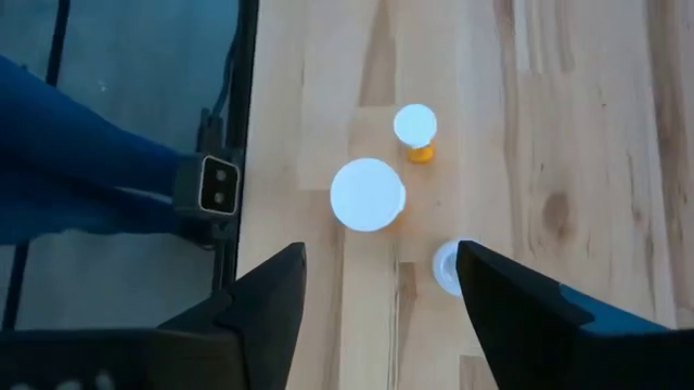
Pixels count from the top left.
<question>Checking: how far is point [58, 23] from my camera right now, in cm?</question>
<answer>It's about 126.9 centimeters away.</answer>
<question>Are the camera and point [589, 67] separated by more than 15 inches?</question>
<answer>no</answer>
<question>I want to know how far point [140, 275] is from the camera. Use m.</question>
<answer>1.028 meters from the camera.</answer>
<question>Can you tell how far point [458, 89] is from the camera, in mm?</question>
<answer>274 millimeters.</answer>
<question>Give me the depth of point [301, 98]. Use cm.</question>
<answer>I'd say 30.4 centimeters.</answer>
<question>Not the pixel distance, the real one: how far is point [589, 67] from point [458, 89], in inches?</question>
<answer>About 3.6 inches, straight-line.</answer>
